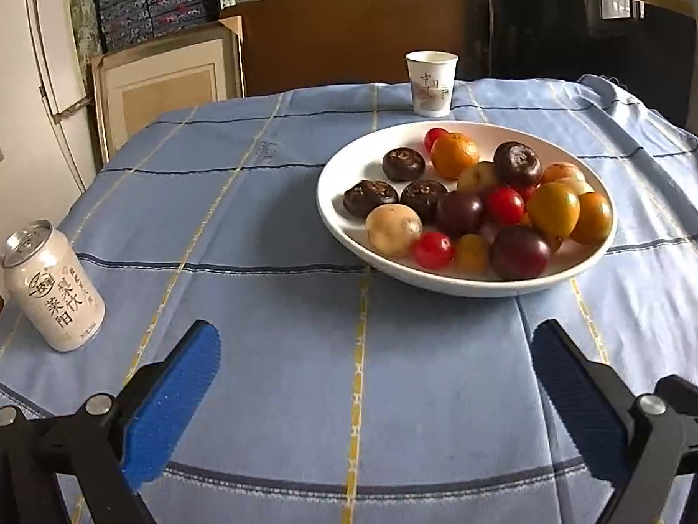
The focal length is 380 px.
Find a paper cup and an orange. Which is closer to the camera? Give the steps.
Paper cup: pixel (432, 83), depth ≈ 49.6 cm
Orange: pixel (453, 154), depth ≈ 35.2 cm
Comparison: 35.2 < 49.6
Closer to the camera: orange
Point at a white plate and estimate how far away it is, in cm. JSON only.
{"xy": [346, 157], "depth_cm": 36.6}
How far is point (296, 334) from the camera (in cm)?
24.2
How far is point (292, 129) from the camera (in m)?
0.519
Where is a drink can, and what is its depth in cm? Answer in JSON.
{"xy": [52, 285], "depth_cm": 19.3}
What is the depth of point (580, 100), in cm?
57.9
